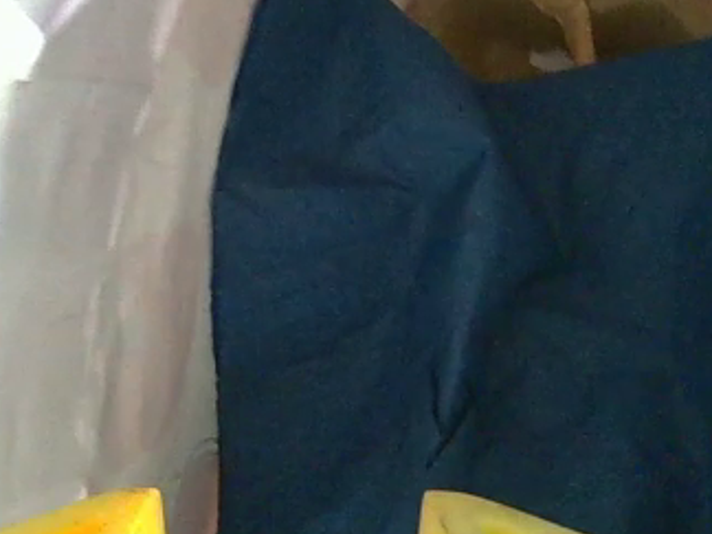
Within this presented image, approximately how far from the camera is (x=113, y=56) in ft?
0.428

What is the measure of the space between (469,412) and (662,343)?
5.0 cm

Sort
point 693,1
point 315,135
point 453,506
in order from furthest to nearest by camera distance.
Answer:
point 693,1 → point 315,135 → point 453,506

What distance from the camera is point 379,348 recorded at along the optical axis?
8.37 inches

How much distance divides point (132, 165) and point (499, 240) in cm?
9.5

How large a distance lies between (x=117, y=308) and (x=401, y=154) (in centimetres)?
8.1

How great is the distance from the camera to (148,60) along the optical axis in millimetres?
144

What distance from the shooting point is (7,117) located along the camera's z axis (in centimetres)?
10.9

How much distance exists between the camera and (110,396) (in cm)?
16.8

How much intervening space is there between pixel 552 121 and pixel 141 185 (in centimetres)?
13.2

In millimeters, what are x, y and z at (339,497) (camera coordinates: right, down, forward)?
(-4, 54, 205)

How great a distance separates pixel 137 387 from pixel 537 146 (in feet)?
0.430

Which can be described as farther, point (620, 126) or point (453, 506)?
point (620, 126)

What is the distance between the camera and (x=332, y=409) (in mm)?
213

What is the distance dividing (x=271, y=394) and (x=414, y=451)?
39mm

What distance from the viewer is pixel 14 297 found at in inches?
5.01

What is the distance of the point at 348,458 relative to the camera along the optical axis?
8.22 inches

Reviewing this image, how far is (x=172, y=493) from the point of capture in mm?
207

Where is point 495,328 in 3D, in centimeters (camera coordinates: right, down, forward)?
(3.3, 1.5, 21.5)

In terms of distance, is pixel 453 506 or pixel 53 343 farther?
pixel 53 343

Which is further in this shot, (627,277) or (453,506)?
(627,277)

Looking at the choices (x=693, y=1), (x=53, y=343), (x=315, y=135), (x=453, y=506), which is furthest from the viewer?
(x=693, y=1)

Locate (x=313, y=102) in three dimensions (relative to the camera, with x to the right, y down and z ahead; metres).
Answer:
(-0.010, -0.039, 0.203)
